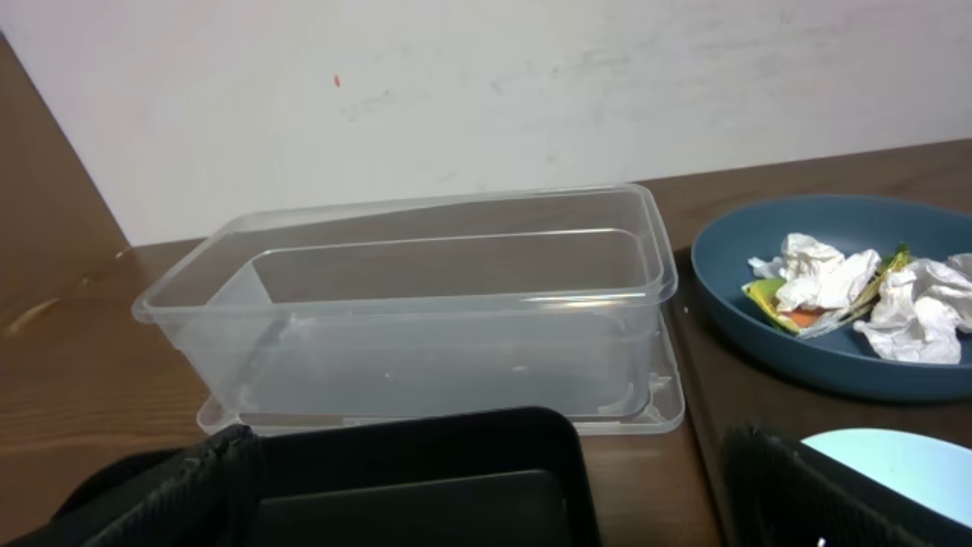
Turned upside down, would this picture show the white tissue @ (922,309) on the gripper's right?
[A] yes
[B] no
B
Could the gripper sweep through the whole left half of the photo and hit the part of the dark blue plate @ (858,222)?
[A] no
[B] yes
A
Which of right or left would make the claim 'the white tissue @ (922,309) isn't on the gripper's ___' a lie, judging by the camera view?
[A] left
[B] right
B
